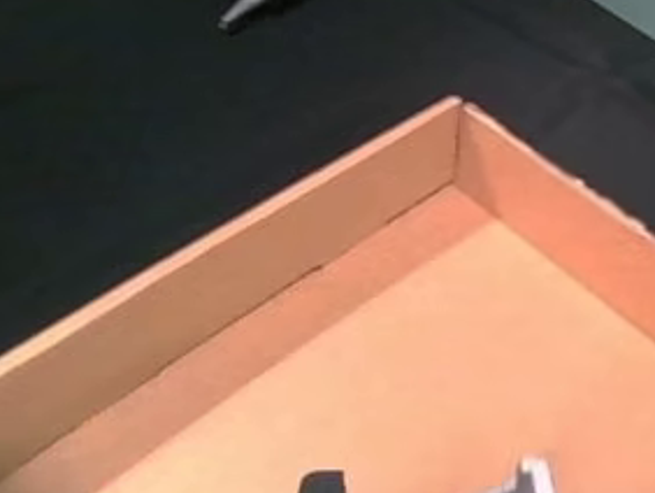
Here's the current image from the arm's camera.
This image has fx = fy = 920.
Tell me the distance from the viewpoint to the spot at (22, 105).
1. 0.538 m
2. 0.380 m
2.

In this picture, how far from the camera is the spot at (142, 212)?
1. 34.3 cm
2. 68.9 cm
1.

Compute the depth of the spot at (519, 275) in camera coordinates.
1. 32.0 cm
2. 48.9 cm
1.

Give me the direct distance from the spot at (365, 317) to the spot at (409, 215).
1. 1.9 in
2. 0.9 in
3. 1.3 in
1.

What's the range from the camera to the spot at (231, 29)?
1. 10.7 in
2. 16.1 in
2.

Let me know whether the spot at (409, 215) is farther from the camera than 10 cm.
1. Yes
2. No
1.

